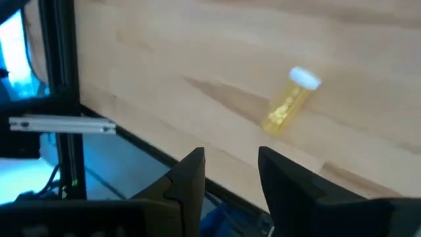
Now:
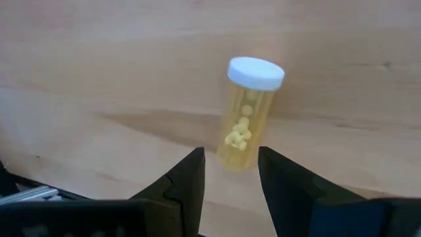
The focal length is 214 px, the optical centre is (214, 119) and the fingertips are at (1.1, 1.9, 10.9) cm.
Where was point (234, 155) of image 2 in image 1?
[270, 126]
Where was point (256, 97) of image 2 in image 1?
[298, 93]
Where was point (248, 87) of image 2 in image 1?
[298, 84]
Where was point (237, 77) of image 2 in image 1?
[294, 76]
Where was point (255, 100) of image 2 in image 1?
[296, 95]
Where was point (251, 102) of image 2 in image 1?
[294, 96]
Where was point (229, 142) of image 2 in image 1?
[271, 117]
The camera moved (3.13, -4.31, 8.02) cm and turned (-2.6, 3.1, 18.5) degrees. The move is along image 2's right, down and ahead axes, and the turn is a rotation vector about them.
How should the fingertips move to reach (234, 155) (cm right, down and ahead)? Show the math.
Same point in image 1: (270, 126)
Lens distortion: small
Corrected for the turn = (270, 126) rotated by (2.6, -3.1, -18.5) degrees = (256, 100)
Shift in y = 100 − 155 = -55 px
Pixels from centre = 100 − 119 = -19 px
Depth = (focal length × move down − pixels from centre × move ahead) / shift = (214 × (-4.31) − (-19) × 8.02) / (-55) = (-922.34 − (-152.38)) / (-55) = -769.96 / (-55) = 14.0 cm
Right of the camera = (x − centre x) × depth / focal length = (234 − 214) × 14.0 / 214 = 1.3 cm
Down from the camera = (y − centre y) × depth / focal length = (155 − 119) × 14.0 / 214 = 2.4 cm
Offset = (right, down, depth) − fingertips = (1.3, 2.4, 14.0) − (1.1, 1.9, 10.9) = (0.2, 0.5, 3.1) cm
Between the fingers? no
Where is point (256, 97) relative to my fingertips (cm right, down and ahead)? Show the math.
Same point in image 1: (298, 93)
Lens distortion: small
Corrected for the turn = (298, 93) rotated by (2.6, -3.1, -18.5) degrees = (272, 60)
Shift in y = 60 − 97 = -37 px
Pixels from centre = 60 − 119 = -59 px
Depth = (focal length × move down − pixels from centre × move ahead) / shift = (214 × (-4.31) − (-59) × 8.02) / (-37) = (-922.34 − (-473.18)) / (-37) = -449.16 / (-37) = 12.1 cm
Right of the camera = (x − centre x) × depth / focal length = (256 − 214) × 12.1 / 214 = 2.4 cm
Down from the camera = (y − centre y) × depth / focal length = (97 − 119) × 12.1 / 214 = -1.2 cm
Offset = (right, down, depth) − fingertips = (2.4, -1.2, 12.1) − (1.1, 1.9, 10.9) = (1.3, -3.1, 1.2) cm
Between the fingers? no
